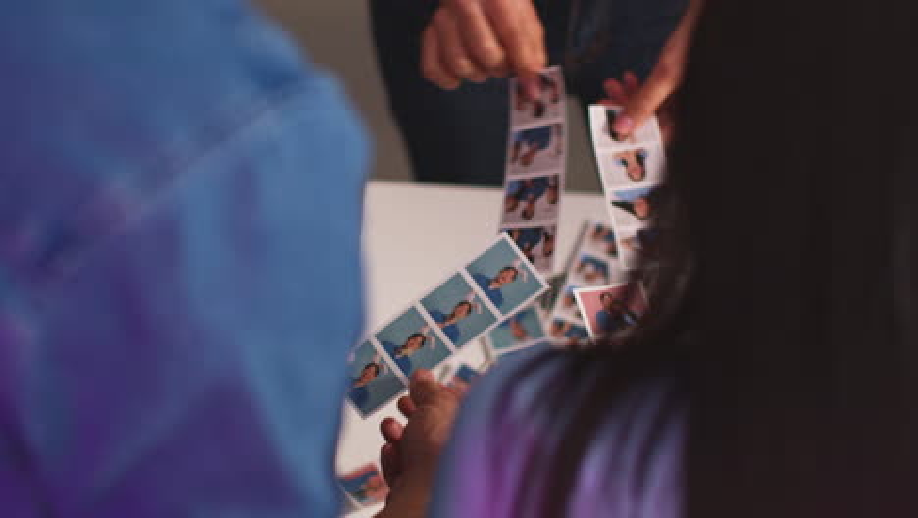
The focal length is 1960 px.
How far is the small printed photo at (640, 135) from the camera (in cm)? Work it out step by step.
Edges: (589, 128), (658, 120)
Physical size ≈ 6.0 cm
Apparent size = sqrt((658 - 589)^2 + (128 - 120)^2) = 69 px
Distance = focal length * physical size / apparent size = 1960 * 6.0 / 69 = 170.4 cm
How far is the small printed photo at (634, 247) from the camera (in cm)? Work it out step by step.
Edges: (630, 227), (630, 268)
Physical size ≈ 3.5 cm
Apparent size = 268 - 227 = 41 px
Distance = focal length * physical size / apparent size = 1960 * 3.5 / 41 = 167.3 cm
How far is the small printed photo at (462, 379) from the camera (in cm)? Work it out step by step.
Edges: (468, 364), (455, 388)
Physical size ≈ 2.5 cm
Apparent size = sqrt((468 - 455)^2 + (388 - 364)^2) = 27 px
Distance = focal length * physical size / apparent size = 1960 * 2.5 / 27 = 181.5 cm
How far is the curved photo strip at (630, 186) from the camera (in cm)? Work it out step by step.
Edges: (602, 104), (630, 267)
Physical size ≈ 14.2 cm
Apparent size = sqrt((630 - 602)^2 + (267 - 104)^2) = 165 px
Distance = focal length * physical size / apparent size = 1960 * 14.2 / 165 = 168.7 cm
